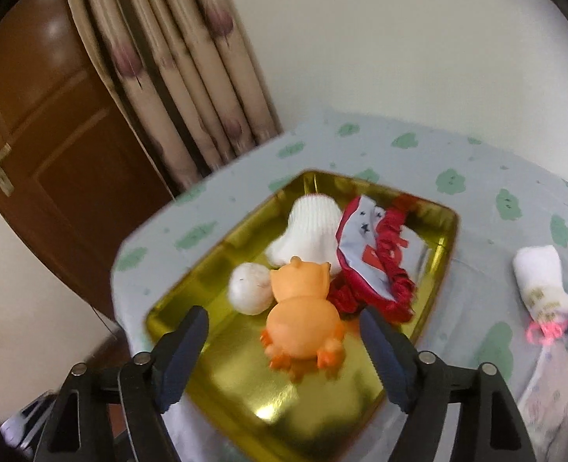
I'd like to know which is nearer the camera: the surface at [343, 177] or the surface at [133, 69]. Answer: The surface at [343, 177] is nearer the lens.
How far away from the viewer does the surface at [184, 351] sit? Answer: The depth is 7.9 cm.
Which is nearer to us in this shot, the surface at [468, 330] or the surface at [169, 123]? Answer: The surface at [468, 330] is nearer the lens.
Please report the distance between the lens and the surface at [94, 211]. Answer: I'd estimate 64.5 cm.
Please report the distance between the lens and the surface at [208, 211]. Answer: Roughly 35.3 cm.
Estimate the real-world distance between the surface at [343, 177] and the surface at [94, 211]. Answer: approx 82.8 cm
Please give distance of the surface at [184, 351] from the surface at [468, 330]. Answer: 20.2 cm or so.
